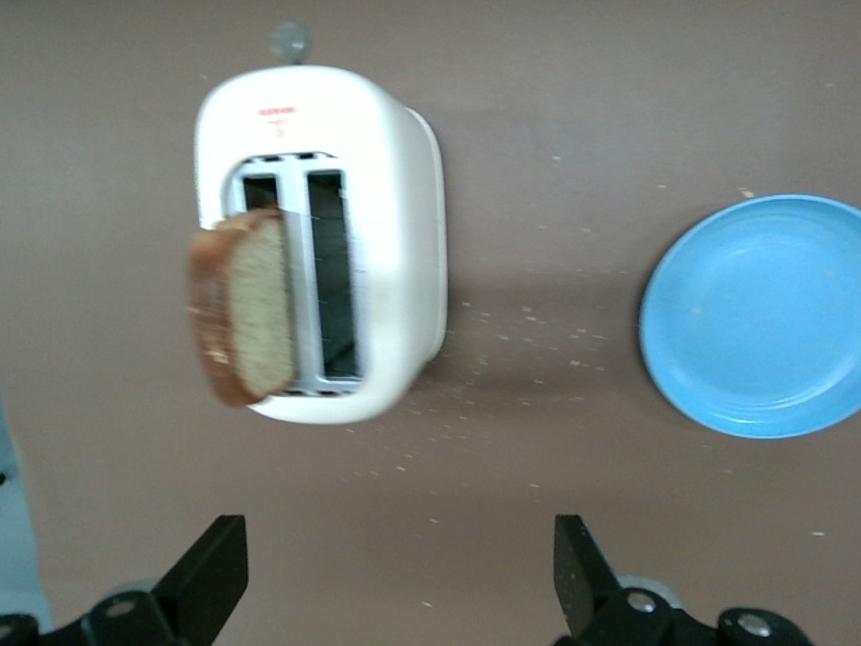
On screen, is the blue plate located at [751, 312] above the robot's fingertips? Yes.
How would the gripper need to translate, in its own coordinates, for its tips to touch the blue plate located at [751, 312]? To get to the blue plate located at [751, 312]: 27.2 cm to the right, 5.2 cm up and 27.0 cm forward.
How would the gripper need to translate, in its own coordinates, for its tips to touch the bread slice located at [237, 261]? To get to the bread slice located at [237, 261]: 9.0 cm to the left, 8.7 cm up and 10.7 cm forward.
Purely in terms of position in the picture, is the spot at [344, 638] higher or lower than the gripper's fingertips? In the picture, the spot at [344, 638] appears lower than the gripper's fingertips.
